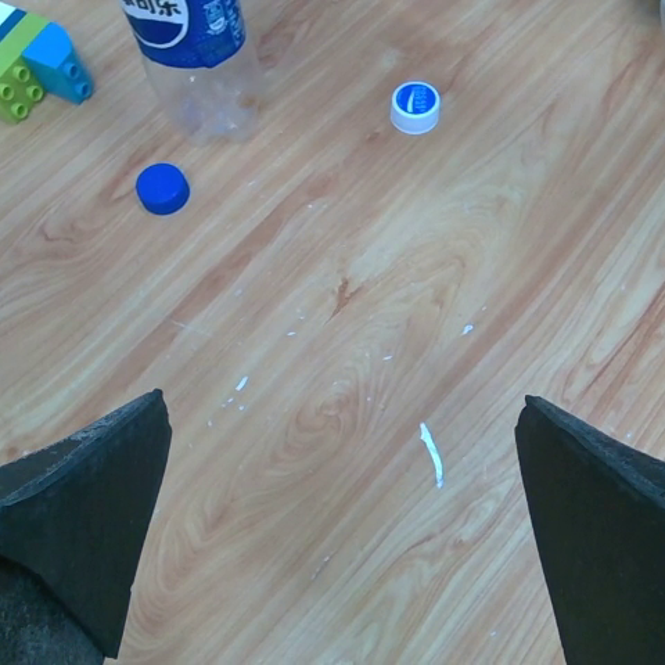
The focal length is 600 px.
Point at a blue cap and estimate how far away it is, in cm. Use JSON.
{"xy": [164, 190], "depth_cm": 35.4}
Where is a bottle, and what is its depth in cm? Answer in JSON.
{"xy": [201, 63], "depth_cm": 31.4}
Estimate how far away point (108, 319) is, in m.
0.34
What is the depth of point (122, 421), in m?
0.12
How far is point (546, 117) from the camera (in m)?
0.38
